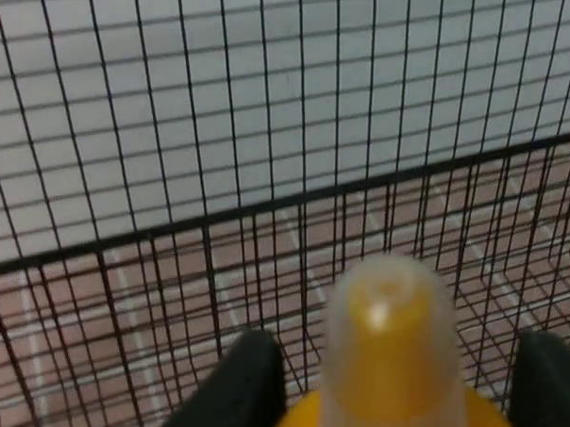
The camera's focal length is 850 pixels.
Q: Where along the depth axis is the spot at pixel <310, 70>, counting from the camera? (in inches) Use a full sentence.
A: The spot at pixel <310, 70> sits 16.9 inches from the camera.
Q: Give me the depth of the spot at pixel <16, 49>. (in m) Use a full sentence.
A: The distance from the camera to the spot at pixel <16, 49> is 0.376 meters.
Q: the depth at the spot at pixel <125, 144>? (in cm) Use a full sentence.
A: The spot at pixel <125, 144> has a depth from the camera of 42.4 centimeters.
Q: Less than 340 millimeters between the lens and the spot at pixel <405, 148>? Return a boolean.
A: false
